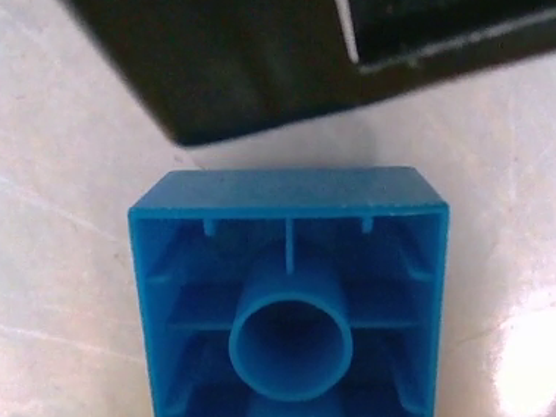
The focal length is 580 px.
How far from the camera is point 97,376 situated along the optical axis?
0.092 m

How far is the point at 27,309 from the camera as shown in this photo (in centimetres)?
9.0

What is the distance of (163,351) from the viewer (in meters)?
0.065

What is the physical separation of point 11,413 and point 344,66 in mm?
77

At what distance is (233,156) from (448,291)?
3.7 cm

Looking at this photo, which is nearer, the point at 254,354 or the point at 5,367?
the point at 254,354

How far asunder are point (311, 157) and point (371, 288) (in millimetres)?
20

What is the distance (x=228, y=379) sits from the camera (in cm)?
7.8

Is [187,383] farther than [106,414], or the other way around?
[106,414]

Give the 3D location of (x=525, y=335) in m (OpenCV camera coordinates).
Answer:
(0.038, 0.019, 0.085)

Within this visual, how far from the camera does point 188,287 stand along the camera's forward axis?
7.4 cm

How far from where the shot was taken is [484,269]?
83 mm

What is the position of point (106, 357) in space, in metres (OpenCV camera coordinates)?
(-0.027, 0.024, 0.091)

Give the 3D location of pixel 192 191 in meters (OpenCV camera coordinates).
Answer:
(-0.010, -0.002, 0.067)

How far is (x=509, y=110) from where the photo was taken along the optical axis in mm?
77

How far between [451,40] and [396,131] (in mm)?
13

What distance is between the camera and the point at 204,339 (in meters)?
0.078

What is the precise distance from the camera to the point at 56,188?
8.5 cm

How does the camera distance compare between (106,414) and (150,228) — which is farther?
(106,414)

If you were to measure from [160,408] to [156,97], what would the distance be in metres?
0.041

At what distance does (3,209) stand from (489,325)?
74 mm
